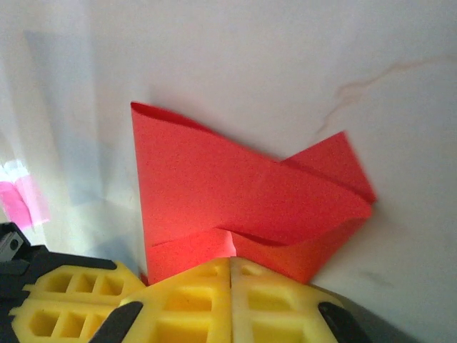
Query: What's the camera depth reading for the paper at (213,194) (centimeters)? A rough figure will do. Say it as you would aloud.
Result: Nine centimetres.
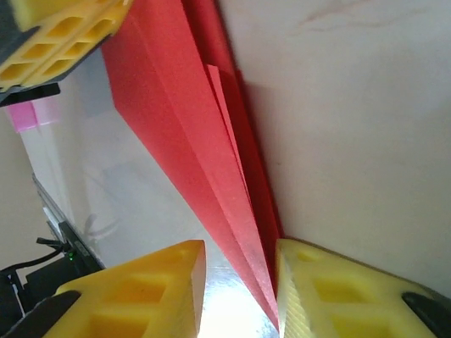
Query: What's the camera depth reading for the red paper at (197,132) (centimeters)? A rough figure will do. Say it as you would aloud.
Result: Eleven centimetres.
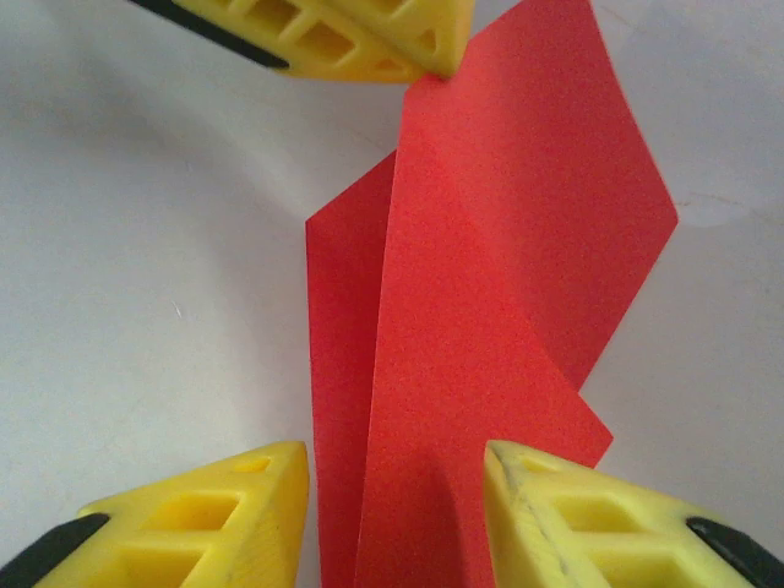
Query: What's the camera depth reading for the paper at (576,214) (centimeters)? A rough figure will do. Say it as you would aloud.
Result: Fifteen centimetres.
